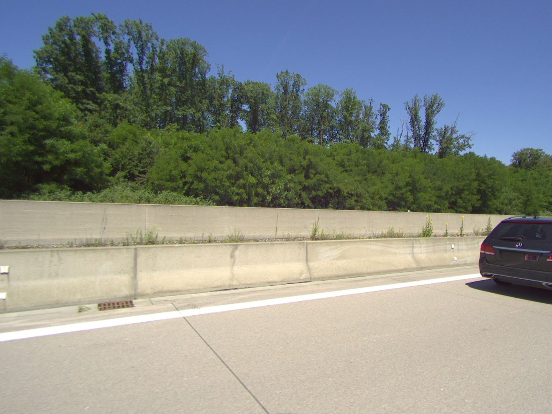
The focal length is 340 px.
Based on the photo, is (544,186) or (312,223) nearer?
(312,223)

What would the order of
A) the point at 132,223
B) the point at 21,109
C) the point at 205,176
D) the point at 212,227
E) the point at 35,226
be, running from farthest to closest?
the point at 205,176
the point at 21,109
the point at 212,227
the point at 132,223
the point at 35,226

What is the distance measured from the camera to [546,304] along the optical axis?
5009 mm

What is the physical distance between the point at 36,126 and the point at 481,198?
181 ft

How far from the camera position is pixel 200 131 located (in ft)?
128

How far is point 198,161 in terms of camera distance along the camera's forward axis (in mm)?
32063

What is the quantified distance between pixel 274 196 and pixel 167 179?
33.1 feet

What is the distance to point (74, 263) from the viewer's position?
5497 mm

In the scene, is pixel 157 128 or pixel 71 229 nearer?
pixel 71 229

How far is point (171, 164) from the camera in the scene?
109ft

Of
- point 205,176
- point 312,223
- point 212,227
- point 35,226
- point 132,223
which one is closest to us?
point 35,226

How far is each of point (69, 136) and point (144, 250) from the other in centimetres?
2807

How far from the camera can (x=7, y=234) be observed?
6.81m

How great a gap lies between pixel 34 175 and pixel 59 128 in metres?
6.41

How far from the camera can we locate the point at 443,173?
44978 millimetres

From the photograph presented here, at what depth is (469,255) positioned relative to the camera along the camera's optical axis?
4.12 metres

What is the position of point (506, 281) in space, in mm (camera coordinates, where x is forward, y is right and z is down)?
(4605, 3198, 989)

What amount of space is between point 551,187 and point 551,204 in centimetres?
440

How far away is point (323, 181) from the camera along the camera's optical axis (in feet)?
118

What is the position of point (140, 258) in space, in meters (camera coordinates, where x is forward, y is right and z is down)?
(5.95, -2.34, 0.86)

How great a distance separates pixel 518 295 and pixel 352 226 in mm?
6695

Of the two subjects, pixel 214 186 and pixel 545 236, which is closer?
pixel 545 236

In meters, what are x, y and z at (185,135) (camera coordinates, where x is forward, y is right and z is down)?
(36.83, -9.64, -7.40)
